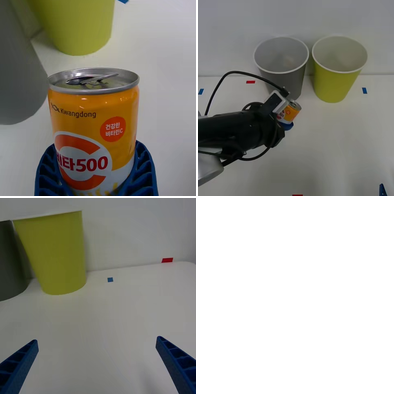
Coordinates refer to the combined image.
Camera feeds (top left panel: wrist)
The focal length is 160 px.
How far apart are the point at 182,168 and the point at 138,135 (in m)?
0.089

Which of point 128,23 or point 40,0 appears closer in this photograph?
point 40,0

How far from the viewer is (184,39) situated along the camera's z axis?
382 mm

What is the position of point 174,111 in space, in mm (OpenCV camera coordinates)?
(151, 26, 316)

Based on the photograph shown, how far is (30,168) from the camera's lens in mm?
293

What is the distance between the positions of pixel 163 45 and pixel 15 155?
0.398 meters

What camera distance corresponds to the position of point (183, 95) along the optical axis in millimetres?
327

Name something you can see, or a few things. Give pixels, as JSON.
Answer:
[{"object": "can", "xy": [94, 118]}]

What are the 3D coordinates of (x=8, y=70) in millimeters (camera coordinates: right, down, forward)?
(-119, -36, 211)

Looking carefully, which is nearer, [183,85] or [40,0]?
[40,0]

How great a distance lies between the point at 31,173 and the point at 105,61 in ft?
0.897

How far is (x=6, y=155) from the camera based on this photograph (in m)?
0.306

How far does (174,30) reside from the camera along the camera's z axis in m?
0.397

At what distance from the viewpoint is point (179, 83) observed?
1.109 feet

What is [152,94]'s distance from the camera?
333 millimetres

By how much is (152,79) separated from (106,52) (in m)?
0.128

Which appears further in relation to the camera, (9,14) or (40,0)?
(40,0)

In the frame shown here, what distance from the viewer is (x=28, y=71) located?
0.831 ft
